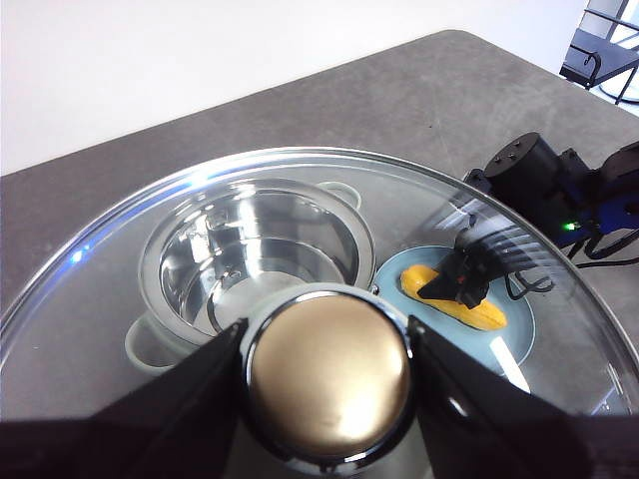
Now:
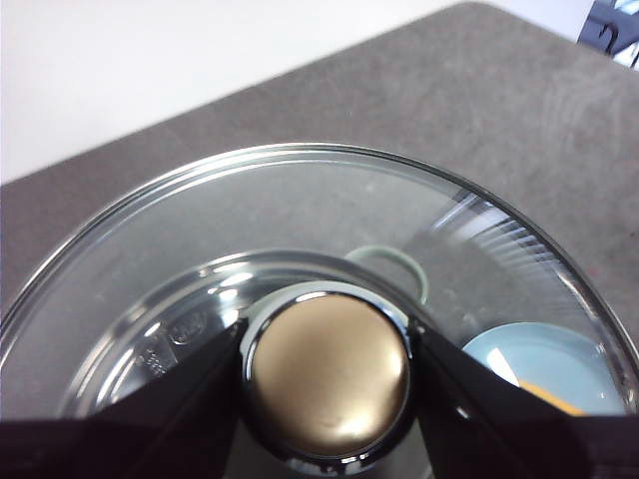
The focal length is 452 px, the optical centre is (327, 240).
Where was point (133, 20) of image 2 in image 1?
[186, 35]
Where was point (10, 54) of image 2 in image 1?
[102, 54]
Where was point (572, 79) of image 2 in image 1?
[521, 91]
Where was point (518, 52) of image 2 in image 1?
[482, 70]
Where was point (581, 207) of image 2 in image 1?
hidden
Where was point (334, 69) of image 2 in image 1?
[334, 78]
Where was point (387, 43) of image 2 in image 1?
[378, 60]
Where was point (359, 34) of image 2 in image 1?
[357, 53]
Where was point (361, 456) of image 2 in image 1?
moved
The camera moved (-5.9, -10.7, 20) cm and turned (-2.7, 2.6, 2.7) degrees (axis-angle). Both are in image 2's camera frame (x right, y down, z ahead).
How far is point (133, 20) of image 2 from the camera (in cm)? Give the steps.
Same point in image 1: (186, 35)
Lens distortion: small
Corrected for the turn = (186, 35) rotated by (2.7, -2.6, -2.7) degrees = (149, 13)
Shift in x = 149 - 133 = 16 px
Pixels from centre = 149 - 327 = -178 px
Depth = (focal length × move right - pixels from centre × move ahead) / shift = (452 × (-5.9) - (-178) × 20) / 16 = (-2666.8 - (-3560)) / 16 = 893.2 / 16 = 55.8 cm
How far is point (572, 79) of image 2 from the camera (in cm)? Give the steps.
Same point in image 1: (521, 91)
Lens distortion: small
Corrected for the turn = (521, 91) rotated by (2.7, -2.6, -2.7) degrees = (493, 61)
Shift in x = 493 - 572 = -79 px
Pixels from centre = 493 - 327 = 166 px
Depth = (focal length × move right - pixels from centre × move ahead) / shift = (452 × (-5.9) - 166 × 20) / (-79) = (-2666.8 - 3320) / (-79) = -5986.8 / (-79) = 75.8 cm
